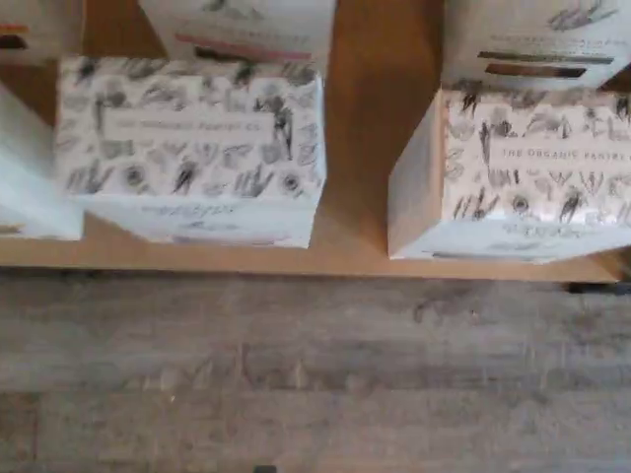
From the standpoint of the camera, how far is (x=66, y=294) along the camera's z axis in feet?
1.664

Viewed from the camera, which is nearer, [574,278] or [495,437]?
[574,278]

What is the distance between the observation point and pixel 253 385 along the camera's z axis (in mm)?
504

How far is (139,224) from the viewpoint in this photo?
1.125 feet

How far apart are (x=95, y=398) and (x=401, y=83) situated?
1.179 ft

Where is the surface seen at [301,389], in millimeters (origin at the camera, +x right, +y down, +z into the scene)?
(-19, 121, 505)

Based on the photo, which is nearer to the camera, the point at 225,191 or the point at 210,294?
the point at 225,191

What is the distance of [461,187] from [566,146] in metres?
0.052

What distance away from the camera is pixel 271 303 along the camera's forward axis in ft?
1.691

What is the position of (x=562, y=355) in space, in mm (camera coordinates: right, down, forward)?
(208, 94, 521)

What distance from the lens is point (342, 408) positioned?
1.654 ft

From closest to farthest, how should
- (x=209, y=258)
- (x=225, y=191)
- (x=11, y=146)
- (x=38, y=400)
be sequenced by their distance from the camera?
(x=225, y=191) → (x=11, y=146) → (x=209, y=258) → (x=38, y=400)

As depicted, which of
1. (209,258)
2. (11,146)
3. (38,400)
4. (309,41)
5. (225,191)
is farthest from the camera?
(38,400)

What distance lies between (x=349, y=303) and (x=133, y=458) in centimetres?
21.9

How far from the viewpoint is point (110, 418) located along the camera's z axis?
494mm

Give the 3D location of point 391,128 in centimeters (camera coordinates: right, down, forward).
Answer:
(5.3, -9.3, 46.8)

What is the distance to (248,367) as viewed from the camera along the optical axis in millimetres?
506

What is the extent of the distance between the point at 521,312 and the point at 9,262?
417mm

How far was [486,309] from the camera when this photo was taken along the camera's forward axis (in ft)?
1.720

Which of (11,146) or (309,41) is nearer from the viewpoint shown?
(11,146)

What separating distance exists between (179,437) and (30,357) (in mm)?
142

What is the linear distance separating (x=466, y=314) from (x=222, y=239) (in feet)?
0.786

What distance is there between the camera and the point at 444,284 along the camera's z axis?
526 mm
